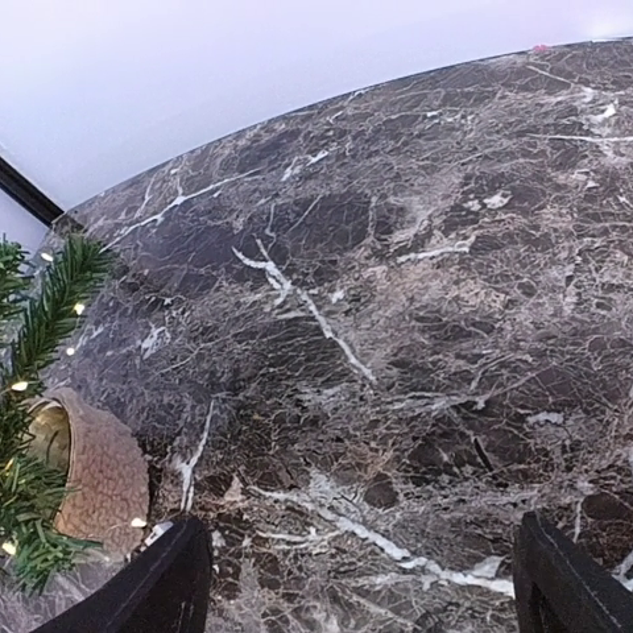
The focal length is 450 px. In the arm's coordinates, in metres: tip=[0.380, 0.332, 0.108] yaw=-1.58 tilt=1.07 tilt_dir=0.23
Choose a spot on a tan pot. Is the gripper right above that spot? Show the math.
Tan pot: at (106, 507)
Where the gripper would land: (452, 557)
Offset right in the picture ≈ -0.176 m
Offset up in the picture ≈ 0.017 m
Picture right, in the arm's axes = (cos(yaw), sin(yaw)) = (cos(-1.58), sin(-1.58)) = (-0.009, -1.000)
Picture up, in the arm's axes = (-sin(yaw), cos(yaw)) = (1.000, -0.009)
Move = offset right × picture right + offset up × picture up = -0.176 × (-0.009, -1.000) + 0.017 × (1.000, -0.009) = (0.019, 0.176) m
Target = tip + move = (0.380, 0.332) + (0.019, 0.176) = (0.399, 0.508) m
Distance to move = √(0.019² + 0.176²) = 0.177 m
Lined up (within 0.02 m)? 0.177 ≥ 0.02, so no
